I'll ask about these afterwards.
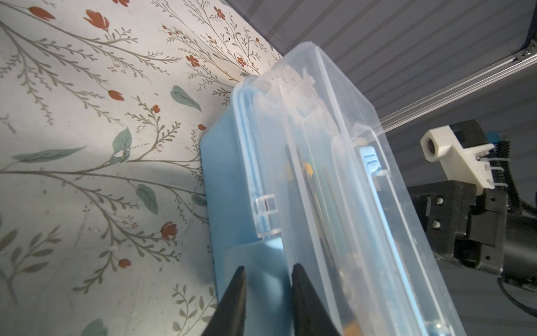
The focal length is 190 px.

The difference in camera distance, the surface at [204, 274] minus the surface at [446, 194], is -2.6 cm.
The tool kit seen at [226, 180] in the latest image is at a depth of 14.5 cm.
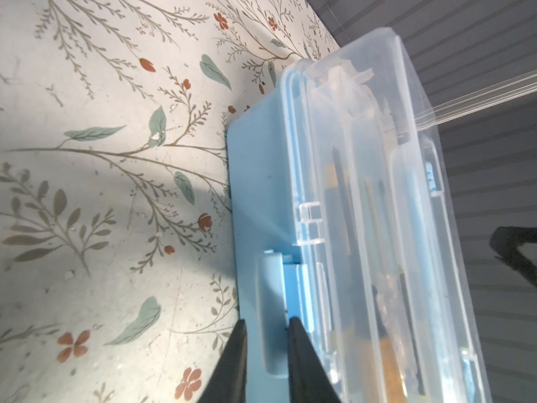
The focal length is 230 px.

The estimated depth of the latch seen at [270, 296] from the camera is 10.0 cm.
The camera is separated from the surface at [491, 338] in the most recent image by 54.1 cm.
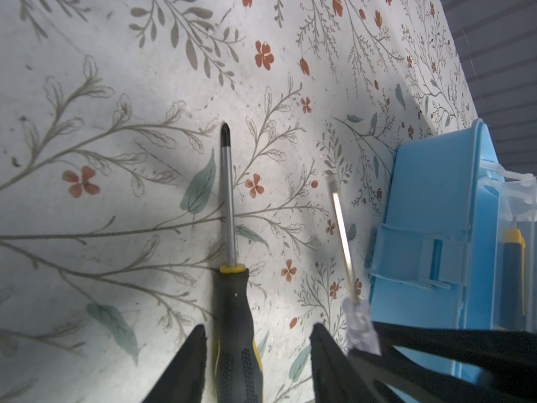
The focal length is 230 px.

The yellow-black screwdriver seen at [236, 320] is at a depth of 11.9 cm.
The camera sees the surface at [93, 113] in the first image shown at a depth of 13.1 cm.
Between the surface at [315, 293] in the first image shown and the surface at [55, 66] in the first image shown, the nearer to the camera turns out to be the surface at [315, 293] in the first image shown.
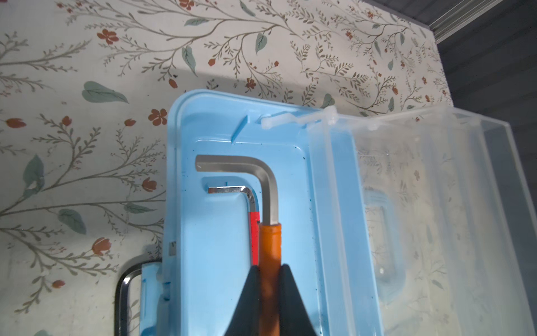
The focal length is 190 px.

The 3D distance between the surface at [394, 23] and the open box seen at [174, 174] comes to 51.9 cm.
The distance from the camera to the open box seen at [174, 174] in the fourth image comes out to 11.2 cm.
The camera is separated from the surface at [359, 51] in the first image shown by 46.0 cm.
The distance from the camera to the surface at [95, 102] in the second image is 12.5 cm.
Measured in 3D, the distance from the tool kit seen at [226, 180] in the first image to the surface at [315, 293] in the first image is 9.5 cm.
